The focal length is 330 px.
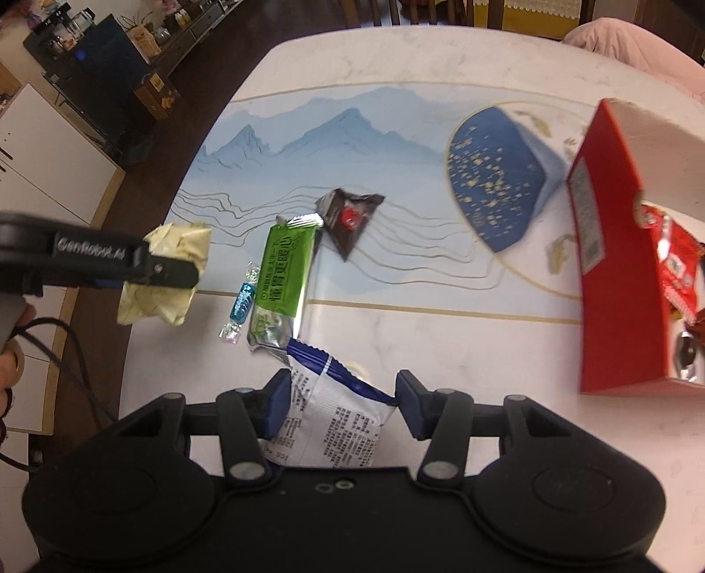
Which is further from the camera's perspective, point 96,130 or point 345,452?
point 96,130

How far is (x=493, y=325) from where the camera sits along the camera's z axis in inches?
9.22

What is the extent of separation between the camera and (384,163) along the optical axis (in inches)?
11.93

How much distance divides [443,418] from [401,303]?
0.587ft

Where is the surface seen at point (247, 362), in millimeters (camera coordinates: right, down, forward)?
(-84, 52, 265)

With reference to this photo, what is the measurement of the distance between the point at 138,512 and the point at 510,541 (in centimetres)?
6.1

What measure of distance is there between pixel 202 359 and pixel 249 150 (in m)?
0.244

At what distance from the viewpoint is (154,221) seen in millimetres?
1386

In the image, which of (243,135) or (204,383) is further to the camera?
(243,135)

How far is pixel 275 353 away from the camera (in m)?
0.260

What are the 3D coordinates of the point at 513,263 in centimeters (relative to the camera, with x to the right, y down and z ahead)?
(13.7, -3.0, 24.6)

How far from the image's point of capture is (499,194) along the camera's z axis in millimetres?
268

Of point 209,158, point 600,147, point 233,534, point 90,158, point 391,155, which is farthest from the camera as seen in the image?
point 90,158

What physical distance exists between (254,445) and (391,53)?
0.494 m

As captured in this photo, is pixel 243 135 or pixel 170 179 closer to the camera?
pixel 243 135

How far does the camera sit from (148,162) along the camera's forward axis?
158.7cm

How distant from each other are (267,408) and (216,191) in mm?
312

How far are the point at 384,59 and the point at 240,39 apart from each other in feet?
8.424

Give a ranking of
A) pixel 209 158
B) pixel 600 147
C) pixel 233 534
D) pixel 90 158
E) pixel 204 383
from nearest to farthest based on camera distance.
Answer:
1. pixel 233 534
2. pixel 600 147
3. pixel 204 383
4. pixel 209 158
5. pixel 90 158

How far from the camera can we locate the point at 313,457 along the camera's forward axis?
130mm

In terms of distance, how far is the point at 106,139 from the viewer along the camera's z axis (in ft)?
4.808

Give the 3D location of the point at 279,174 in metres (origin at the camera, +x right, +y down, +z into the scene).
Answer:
(-0.071, -0.133, 0.325)

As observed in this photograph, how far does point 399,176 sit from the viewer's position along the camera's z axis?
0.294 m
